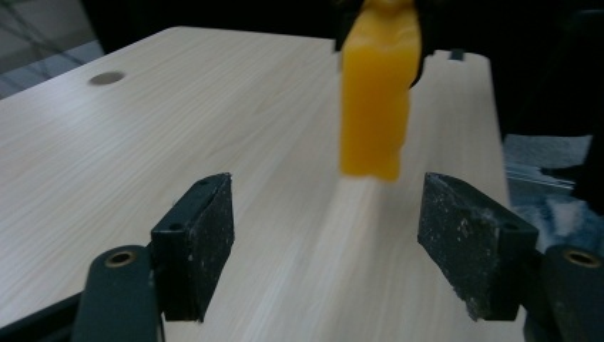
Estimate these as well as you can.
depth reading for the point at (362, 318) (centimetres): 17.5
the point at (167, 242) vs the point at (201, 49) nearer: point at (167, 242)
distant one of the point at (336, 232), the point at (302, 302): point at (336, 232)
